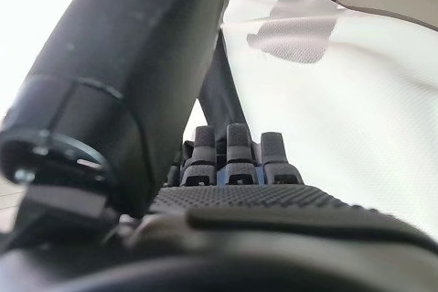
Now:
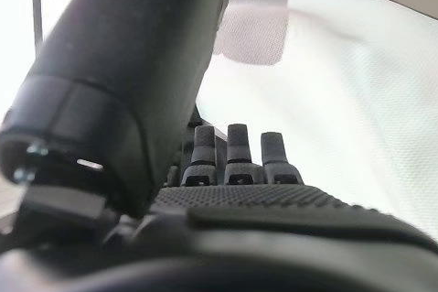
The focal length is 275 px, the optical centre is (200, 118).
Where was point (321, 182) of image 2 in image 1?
hidden
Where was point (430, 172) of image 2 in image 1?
out of view
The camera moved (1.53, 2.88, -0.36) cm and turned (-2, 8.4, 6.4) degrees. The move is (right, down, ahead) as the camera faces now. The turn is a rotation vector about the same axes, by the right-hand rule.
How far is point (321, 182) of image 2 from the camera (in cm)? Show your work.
In image 1: hidden, so can't triangulate
Depth by eye ≈ 31.0 cm
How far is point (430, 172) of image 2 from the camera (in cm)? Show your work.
In image 1: out of view, so can't triangulate
Depth by eye ≈ 25.6 cm
